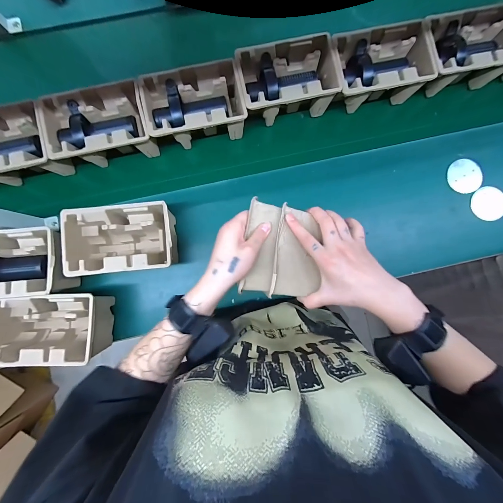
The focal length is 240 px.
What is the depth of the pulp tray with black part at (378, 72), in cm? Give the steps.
Edges: (341, 91), (438, 73)
Actual size ≈ 24.2 cm
Apparent size = √((438 - 341)² + (91 - 73)²) = 99 px
Depth = focal length × actual size / apparent size = 240 × 24.2 / 99 = 58.7 cm
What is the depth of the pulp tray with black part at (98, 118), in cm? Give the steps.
Edges: (44, 138), (143, 117)
Actual size ≈ 24.0 cm
Apparent size = √((143 - 44)² + (138 - 117)²) = 101 px
Depth = focal length × actual size / apparent size = 240 × 24.0 / 101 = 57.0 cm
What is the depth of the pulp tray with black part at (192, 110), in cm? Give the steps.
Edges: (144, 117), (242, 96)
Actual size ≈ 24.3 cm
Apparent size = √((242 - 144)² + (117 - 96)²) = 100 px
Depth = focal length × actual size / apparent size = 240 × 24.3 / 100 = 58.3 cm
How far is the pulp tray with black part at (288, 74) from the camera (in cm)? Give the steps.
Edges: (243, 90), (338, 72)
Actual size ≈ 23.6 cm
Apparent size = √((338 - 243)² + (90 - 72)²) = 97 px
Depth = focal length × actual size / apparent size = 240 × 23.6 / 97 = 58.4 cm
